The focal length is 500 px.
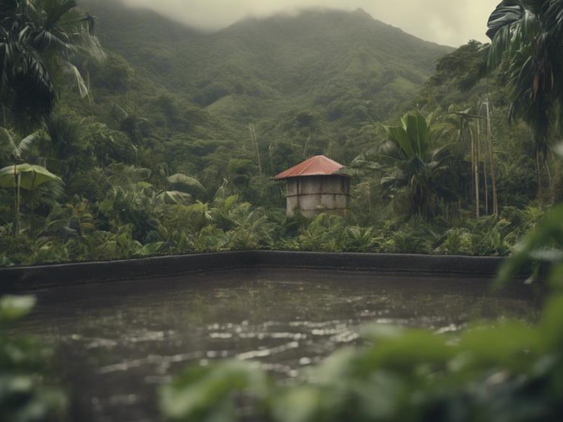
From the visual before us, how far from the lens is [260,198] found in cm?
2995

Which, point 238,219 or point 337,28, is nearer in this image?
point 238,219

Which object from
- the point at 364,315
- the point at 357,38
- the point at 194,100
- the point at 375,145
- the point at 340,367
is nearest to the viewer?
the point at 340,367

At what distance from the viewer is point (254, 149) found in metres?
40.1

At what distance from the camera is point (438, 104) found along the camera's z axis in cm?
2904

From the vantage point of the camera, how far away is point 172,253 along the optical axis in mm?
10853

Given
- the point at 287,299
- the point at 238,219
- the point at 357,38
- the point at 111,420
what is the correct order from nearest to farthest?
1. the point at 111,420
2. the point at 287,299
3. the point at 238,219
4. the point at 357,38

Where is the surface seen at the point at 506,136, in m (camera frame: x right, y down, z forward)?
(10.89, -3.58, 23.99)

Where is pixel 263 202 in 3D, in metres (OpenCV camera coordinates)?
(-1.03, -0.52, 29.75)

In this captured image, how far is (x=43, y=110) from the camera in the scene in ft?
43.6

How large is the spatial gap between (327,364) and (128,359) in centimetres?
228

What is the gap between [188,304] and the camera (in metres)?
6.02

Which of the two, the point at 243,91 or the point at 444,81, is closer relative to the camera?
the point at 444,81

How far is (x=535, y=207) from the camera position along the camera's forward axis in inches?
633

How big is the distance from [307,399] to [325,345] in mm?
2632

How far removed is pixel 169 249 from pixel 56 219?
412 cm

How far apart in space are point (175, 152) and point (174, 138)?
2448 mm

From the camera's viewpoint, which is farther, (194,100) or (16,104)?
(194,100)

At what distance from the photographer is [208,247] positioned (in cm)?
1255

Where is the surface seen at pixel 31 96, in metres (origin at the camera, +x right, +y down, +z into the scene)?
(-6.25, -2.87, 12.80)

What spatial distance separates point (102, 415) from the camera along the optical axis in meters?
2.24

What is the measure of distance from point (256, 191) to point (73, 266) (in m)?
22.3

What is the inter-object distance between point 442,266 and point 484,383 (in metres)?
8.85
